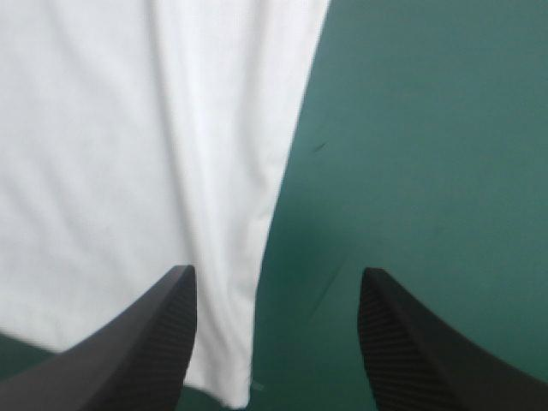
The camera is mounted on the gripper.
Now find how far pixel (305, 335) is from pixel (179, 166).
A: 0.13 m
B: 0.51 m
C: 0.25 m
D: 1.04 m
A
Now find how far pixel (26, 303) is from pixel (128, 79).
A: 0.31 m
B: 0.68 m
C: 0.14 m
C
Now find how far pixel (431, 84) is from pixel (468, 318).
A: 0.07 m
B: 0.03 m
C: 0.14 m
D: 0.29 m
C
